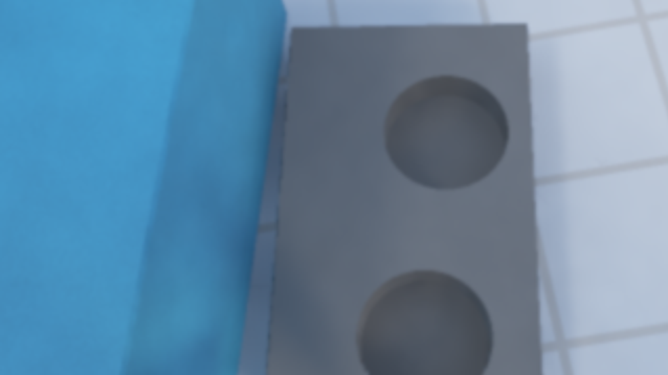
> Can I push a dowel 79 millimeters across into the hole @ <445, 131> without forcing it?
no
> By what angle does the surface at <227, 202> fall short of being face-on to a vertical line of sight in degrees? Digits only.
90
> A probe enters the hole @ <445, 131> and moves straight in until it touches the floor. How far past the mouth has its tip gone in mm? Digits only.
12
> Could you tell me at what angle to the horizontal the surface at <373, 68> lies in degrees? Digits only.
0
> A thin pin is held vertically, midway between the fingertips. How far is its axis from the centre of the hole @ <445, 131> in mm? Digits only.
101
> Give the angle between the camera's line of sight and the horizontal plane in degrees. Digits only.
67
